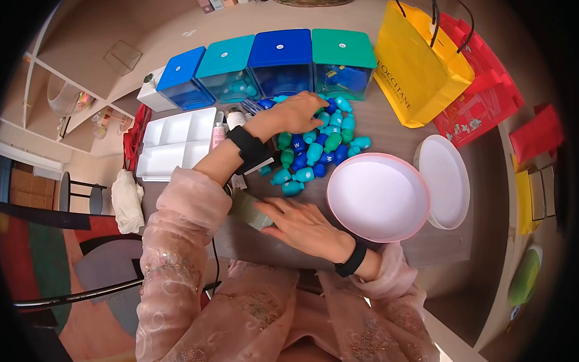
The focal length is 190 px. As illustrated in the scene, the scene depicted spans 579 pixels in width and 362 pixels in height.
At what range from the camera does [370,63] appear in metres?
0.279

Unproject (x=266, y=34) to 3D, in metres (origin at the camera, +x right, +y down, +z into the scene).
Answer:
(-0.046, -0.321, 0.321)

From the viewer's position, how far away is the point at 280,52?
30.5cm

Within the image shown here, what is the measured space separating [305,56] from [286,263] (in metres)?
0.406

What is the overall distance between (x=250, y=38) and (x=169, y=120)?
29.4cm

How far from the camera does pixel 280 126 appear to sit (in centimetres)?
26.0

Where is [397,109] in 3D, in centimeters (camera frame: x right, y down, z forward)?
(25.2, -16.8, 36.7)

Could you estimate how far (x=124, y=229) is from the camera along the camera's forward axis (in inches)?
13.97

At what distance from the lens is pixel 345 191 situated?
364 millimetres

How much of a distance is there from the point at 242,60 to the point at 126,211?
0.483 metres

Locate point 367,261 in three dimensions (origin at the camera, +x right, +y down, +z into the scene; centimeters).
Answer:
(13.0, 13.1, 27.4)

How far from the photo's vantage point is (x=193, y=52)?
34.3cm

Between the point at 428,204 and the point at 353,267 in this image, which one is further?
the point at 428,204

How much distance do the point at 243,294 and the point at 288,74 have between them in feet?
1.534

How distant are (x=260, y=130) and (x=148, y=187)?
408mm

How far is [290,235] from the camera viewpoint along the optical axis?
0.892 ft

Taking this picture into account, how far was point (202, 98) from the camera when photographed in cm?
43.2

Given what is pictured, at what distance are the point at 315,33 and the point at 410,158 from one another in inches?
13.13

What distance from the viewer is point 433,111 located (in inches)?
10.63
